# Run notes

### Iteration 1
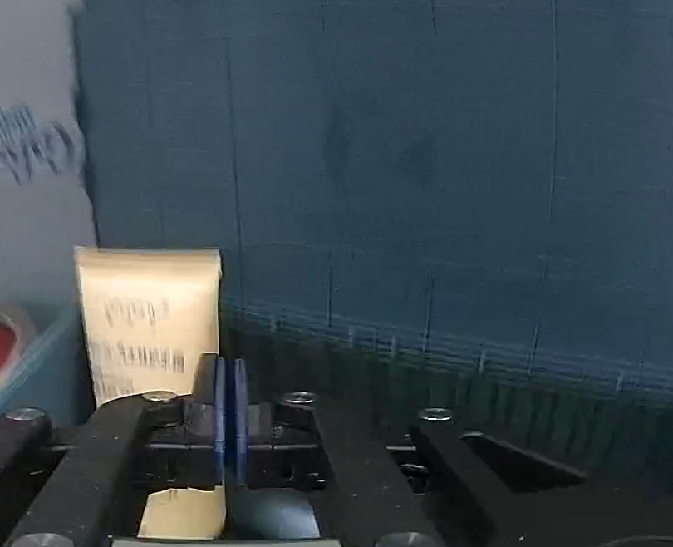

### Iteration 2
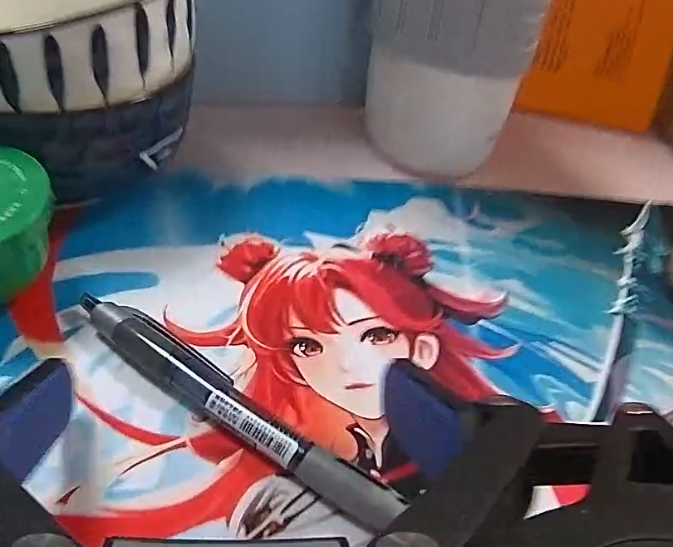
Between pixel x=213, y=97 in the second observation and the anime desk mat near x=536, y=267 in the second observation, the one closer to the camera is the anime desk mat near x=536, y=267 in the second observation.
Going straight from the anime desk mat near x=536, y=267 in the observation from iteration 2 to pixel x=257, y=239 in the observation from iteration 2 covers 0.113 m.
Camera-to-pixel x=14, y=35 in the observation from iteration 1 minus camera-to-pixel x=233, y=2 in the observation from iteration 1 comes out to 0.025 m.
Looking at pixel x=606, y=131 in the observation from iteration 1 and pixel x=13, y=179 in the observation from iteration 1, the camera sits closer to pixel x=606, y=131 in the observation from iteration 1.
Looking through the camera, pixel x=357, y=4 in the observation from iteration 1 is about 0.116 m away.
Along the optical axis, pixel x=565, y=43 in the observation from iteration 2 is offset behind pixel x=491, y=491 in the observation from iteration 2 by 0.269 m.
